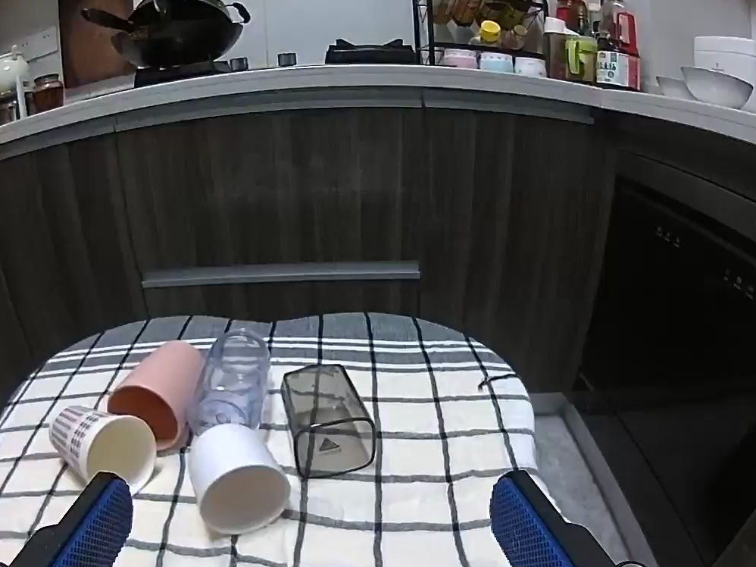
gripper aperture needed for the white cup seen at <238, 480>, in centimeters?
6.0
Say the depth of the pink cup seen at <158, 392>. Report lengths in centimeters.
38.3
